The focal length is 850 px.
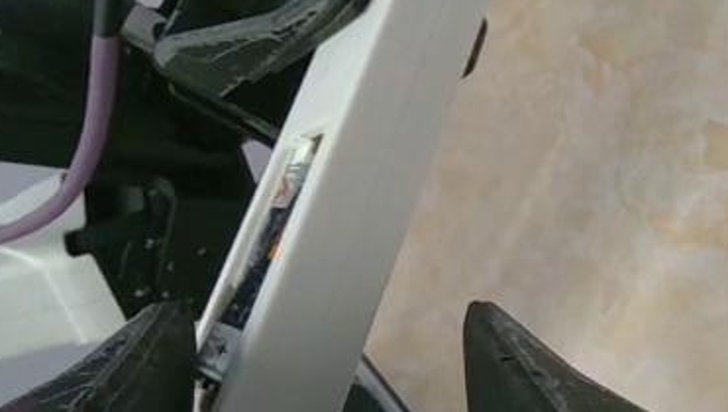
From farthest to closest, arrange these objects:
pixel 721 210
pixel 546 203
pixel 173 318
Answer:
pixel 546 203, pixel 721 210, pixel 173 318

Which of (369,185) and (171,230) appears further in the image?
(171,230)

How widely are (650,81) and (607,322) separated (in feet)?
0.464

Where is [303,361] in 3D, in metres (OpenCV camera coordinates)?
(-0.010, 0.025, 0.135)

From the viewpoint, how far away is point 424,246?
0.615 meters

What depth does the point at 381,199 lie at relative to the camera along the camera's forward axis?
14.5cm

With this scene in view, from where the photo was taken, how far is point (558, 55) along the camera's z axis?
560 millimetres

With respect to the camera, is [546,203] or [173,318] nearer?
[173,318]

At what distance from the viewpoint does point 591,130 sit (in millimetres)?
514

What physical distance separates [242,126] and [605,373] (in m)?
0.289

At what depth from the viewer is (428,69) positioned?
153 millimetres

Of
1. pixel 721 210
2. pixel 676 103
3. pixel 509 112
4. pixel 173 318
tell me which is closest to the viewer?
pixel 173 318

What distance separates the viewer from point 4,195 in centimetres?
67.7

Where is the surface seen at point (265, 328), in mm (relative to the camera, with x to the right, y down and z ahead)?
(-15, 19, 134)

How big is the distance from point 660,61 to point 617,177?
7.0cm

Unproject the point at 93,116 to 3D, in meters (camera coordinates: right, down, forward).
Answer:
(-0.084, -0.028, 0.262)

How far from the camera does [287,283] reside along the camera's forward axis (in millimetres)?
137

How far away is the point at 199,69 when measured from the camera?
0.709 ft

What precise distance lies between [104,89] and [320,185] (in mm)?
137

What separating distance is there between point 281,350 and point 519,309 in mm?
404

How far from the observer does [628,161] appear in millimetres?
485

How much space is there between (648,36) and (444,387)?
251 millimetres
